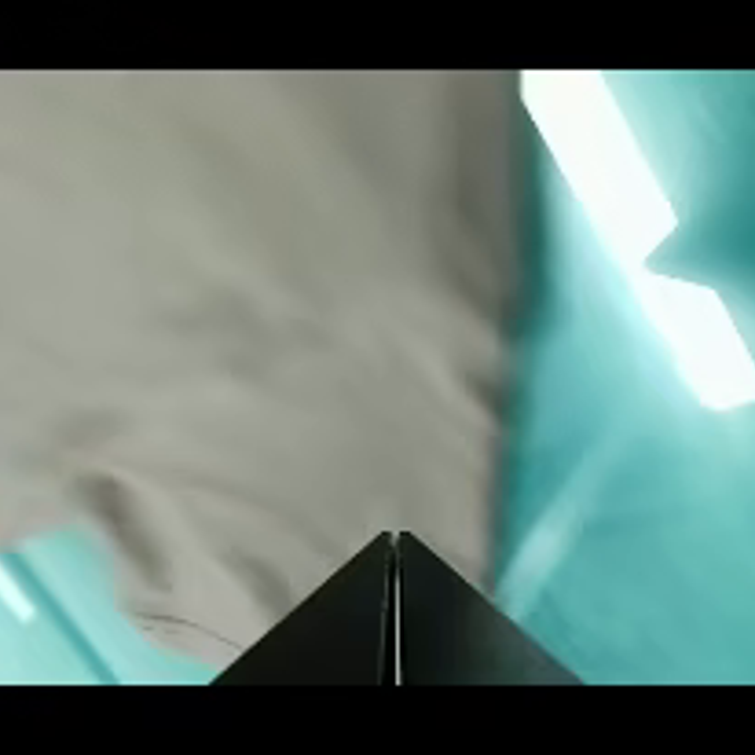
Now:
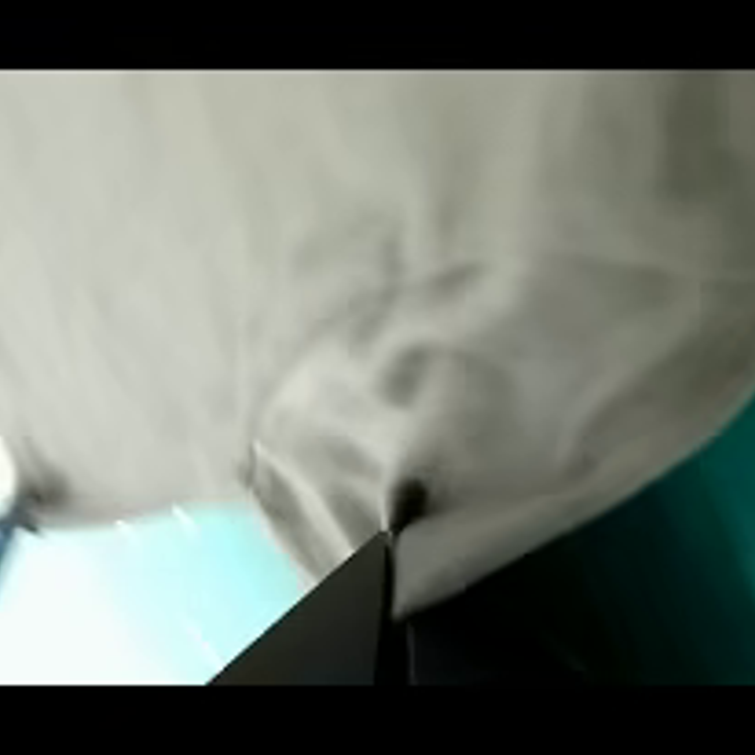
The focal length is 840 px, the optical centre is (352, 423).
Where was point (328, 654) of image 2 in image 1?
on the gripper
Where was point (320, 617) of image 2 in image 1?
on the gripper
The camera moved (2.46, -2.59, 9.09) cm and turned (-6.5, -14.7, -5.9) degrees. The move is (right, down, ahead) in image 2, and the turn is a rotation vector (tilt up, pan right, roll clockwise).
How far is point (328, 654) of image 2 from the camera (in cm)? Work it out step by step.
Match in image 1: it moves with the camera, so can't triangulate
Depth ≈ 11.2 cm
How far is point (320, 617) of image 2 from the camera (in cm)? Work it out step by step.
Match in image 1: it moves with the camera, so can't triangulate
Depth ≈ 12.3 cm
